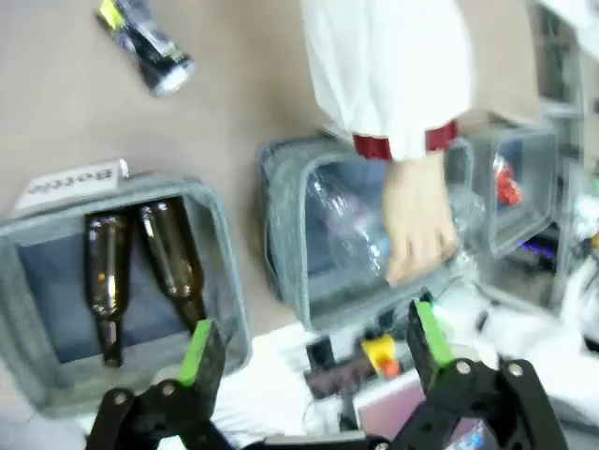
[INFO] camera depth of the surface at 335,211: 43 cm
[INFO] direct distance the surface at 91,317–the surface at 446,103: 43 cm
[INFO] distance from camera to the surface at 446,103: 24 cm
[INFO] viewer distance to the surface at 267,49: 37 cm
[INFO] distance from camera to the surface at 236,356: 38 cm
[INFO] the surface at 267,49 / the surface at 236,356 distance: 37 cm
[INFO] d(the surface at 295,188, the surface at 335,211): 12 cm
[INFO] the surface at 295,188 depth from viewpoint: 32 cm
